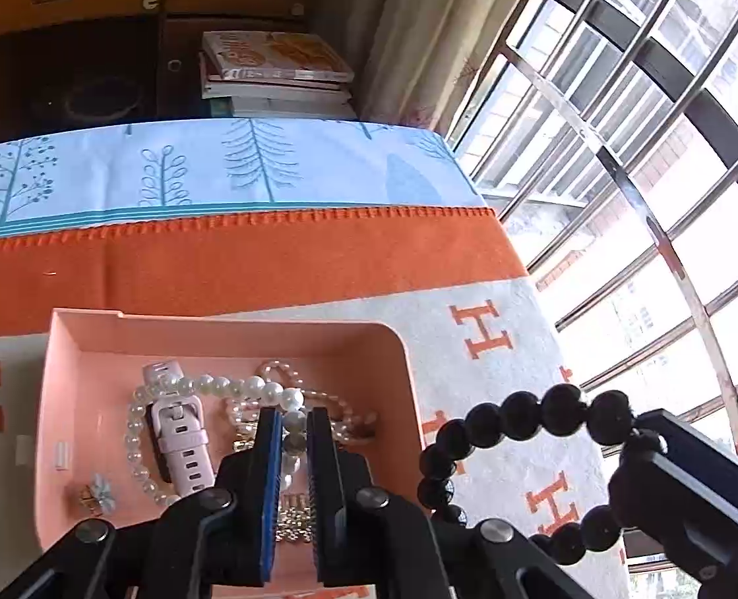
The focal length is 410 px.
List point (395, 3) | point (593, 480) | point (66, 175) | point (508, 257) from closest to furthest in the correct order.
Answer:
point (66, 175) → point (593, 480) → point (508, 257) → point (395, 3)

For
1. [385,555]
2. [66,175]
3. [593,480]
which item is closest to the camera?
[385,555]

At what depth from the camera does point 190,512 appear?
6.7cm

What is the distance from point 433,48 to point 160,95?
0.661 m

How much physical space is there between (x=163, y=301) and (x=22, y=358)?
96mm

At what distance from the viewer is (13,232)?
0.660 ft

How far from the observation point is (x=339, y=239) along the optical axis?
0.974 ft

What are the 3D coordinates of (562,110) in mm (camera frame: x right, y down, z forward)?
(343, -316, 584)

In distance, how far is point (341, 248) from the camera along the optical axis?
0.963 ft

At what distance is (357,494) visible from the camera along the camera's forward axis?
0.079m

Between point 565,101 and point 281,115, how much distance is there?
495mm

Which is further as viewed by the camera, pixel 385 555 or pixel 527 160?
pixel 527 160

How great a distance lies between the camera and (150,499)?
0.164 meters

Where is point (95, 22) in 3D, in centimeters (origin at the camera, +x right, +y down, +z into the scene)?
(-55.4, -62.2, 57.9)

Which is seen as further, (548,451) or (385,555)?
(548,451)

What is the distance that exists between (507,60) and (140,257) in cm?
77.5

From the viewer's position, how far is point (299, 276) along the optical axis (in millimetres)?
268

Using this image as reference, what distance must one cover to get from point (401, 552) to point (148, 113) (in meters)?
1.094

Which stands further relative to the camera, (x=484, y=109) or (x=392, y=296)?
(x=484, y=109)

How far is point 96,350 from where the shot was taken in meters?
0.184

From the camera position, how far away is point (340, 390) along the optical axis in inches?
9.13

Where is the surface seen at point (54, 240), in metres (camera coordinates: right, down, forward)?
(-0.206, -0.042, 0.209)

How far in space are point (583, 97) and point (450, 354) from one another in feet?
1.856
